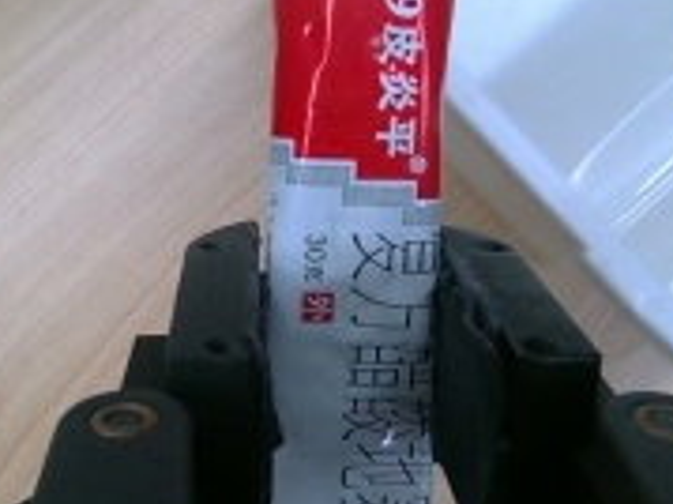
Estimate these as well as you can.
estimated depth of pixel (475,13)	27.9 cm
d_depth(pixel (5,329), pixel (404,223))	18.6 cm
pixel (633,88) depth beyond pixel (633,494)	21.3 cm
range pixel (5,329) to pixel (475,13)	19.6 cm
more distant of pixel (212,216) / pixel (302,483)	pixel (212,216)
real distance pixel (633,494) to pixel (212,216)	22.7 cm
